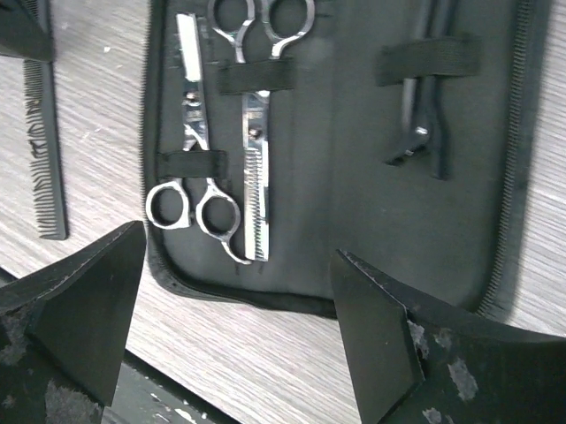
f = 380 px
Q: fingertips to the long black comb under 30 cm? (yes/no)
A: Yes
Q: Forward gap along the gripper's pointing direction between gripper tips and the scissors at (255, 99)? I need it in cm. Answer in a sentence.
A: In the pointing direction, the distance still to close between the jaws and the scissors at (255, 99) is 9.6 cm.
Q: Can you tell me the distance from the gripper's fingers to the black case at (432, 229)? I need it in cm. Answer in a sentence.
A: The black case is located 10.2 cm from the end effector's fingertips.
